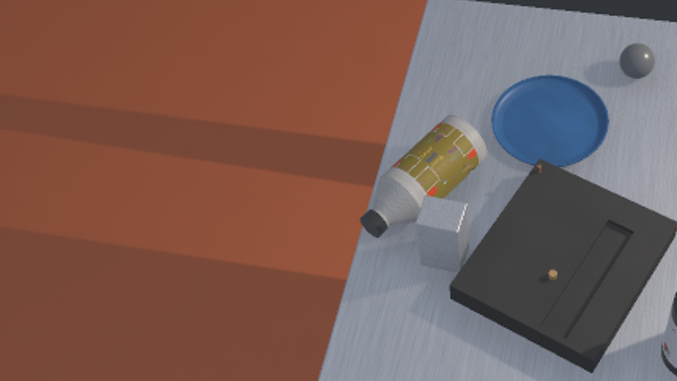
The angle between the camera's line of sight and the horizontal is 54 degrees.
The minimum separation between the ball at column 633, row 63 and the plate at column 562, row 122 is 4.3 cm.
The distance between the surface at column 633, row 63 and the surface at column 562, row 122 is 11.0 cm.
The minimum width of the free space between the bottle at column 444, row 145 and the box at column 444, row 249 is 1.1 cm.
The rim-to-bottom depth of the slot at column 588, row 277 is 0.6 cm.
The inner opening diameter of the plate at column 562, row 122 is 13.4 cm.
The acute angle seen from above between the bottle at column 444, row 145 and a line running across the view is 45 degrees.
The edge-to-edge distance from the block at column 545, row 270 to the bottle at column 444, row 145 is 5.4 cm.
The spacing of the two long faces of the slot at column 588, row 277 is 3.1 cm.
